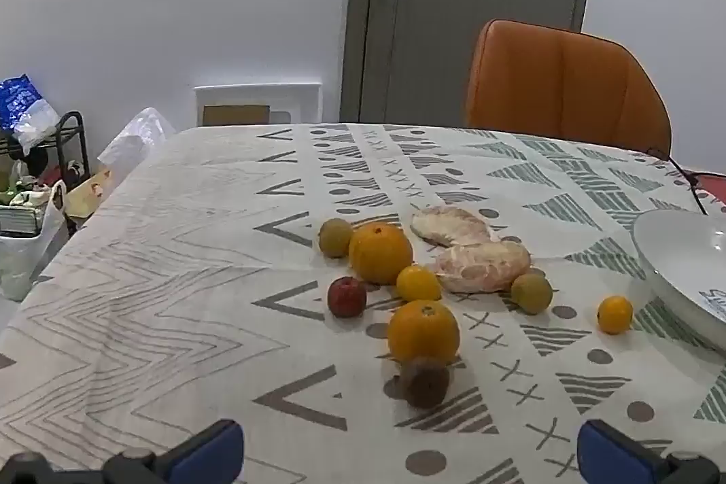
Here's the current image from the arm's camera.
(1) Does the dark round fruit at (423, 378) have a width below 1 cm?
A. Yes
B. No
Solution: B
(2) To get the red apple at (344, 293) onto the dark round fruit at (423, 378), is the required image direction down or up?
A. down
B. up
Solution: A
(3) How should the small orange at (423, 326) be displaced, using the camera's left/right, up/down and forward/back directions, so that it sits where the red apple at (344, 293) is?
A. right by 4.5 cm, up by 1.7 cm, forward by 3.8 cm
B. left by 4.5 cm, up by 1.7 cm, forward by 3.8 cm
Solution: B
